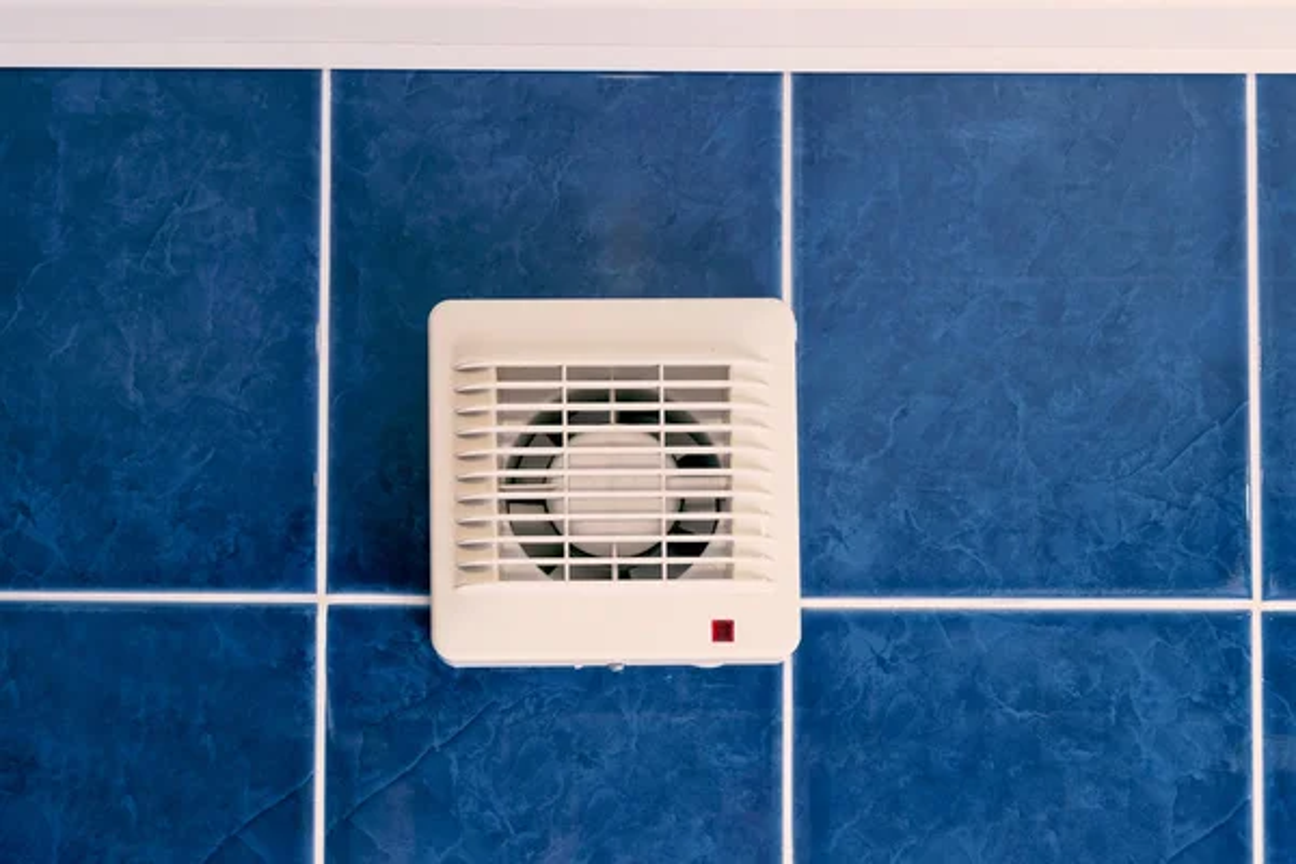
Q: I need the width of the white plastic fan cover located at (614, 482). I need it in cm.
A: 15.5 cm
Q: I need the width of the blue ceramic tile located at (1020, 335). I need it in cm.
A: 20.3 cm
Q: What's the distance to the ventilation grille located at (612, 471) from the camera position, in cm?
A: 79.6 cm
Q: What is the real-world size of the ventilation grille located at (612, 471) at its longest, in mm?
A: 130 mm
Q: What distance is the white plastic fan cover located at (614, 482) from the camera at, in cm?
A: 80.6 cm
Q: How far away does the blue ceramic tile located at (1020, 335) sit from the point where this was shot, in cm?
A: 88.8 cm
